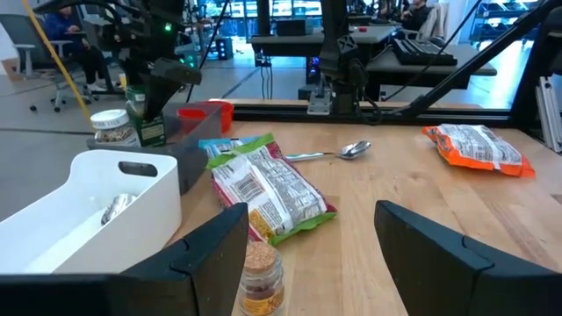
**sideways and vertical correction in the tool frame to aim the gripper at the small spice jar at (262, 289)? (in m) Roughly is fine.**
Left by 0.03 m / down by 0.11 m

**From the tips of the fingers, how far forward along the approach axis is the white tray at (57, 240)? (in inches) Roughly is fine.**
Roughly 7 in

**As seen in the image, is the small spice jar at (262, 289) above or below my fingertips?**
Below

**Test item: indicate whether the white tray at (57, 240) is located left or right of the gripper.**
Left

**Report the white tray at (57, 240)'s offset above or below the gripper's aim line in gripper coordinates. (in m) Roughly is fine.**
Down by 0.14 m

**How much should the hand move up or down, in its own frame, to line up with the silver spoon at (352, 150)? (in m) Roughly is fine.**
Down by 0.09 m

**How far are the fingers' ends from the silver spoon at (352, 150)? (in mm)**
Roughly 391 mm

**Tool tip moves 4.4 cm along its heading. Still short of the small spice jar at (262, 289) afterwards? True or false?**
True

